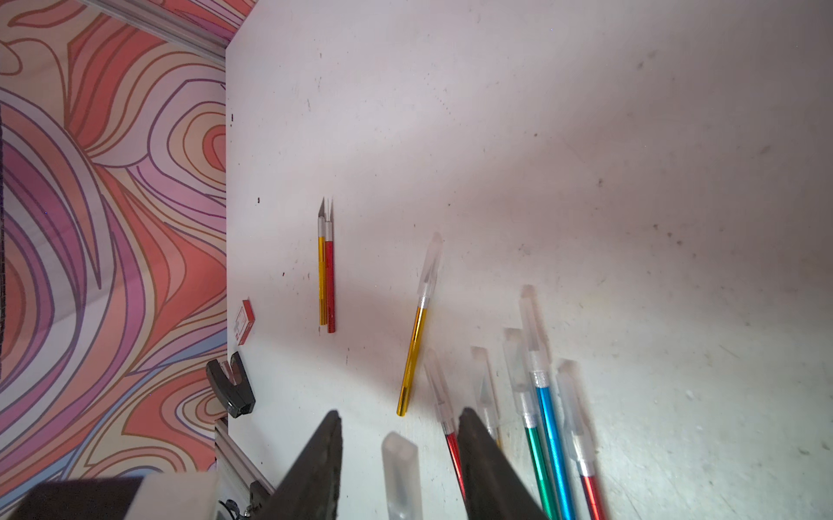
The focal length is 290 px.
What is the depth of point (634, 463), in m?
0.150
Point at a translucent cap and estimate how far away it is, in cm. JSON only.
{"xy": [435, 248], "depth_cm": 23.5}
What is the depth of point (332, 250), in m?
0.328
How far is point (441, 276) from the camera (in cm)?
23.0
